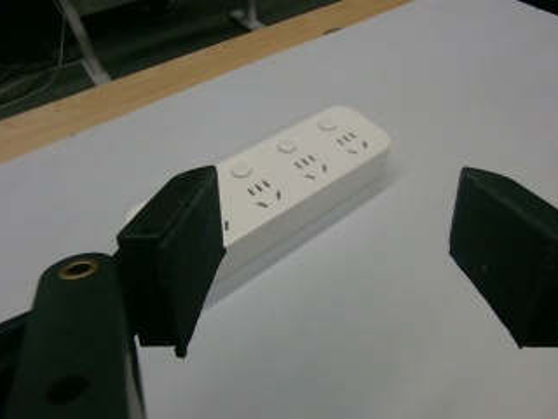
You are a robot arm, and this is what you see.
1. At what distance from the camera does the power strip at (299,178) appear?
27.8 centimeters
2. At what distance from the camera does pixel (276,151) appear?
29.9 centimeters
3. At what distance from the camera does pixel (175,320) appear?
8.0 centimeters
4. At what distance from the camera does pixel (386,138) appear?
30.1 centimeters
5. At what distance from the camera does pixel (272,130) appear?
36.2 centimeters
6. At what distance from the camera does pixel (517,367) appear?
21.2 centimeters
